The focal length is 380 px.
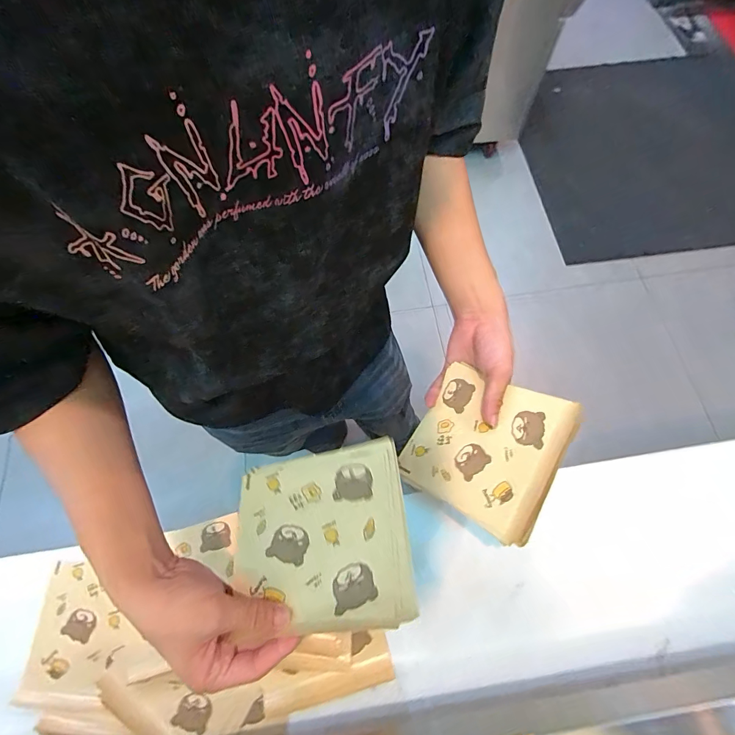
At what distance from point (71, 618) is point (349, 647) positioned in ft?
1.052

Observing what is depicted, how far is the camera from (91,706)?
1.304 feet

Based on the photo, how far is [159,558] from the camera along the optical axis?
307mm

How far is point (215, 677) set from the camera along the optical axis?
278mm

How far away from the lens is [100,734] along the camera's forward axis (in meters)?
0.384

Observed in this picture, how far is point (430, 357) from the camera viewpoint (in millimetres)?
1457

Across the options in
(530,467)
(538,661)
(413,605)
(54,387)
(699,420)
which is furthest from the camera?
(699,420)

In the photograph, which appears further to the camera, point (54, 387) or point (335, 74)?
point (54, 387)

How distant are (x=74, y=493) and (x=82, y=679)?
0.280 metres

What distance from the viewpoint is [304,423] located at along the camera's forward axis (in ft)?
1.964

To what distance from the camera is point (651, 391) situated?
1468mm

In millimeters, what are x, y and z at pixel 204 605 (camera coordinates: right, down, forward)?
(-122, 178, 281)

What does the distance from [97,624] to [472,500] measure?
44.6 cm

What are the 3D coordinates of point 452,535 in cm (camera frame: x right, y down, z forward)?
(10.4, 20.5, 46.0)

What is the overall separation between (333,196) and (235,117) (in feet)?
0.243

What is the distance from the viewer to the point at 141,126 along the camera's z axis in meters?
0.171

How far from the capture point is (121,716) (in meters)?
0.389

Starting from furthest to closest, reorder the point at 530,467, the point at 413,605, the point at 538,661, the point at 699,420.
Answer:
the point at 699,420, the point at 538,661, the point at 530,467, the point at 413,605

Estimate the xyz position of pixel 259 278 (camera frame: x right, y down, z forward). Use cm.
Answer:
(-7.9, -6.6, 27.5)

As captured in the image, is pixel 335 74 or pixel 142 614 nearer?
pixel 335 74

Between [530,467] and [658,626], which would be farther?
[658,626]

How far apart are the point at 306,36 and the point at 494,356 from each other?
1.020ft

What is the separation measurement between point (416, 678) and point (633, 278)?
5.776ft
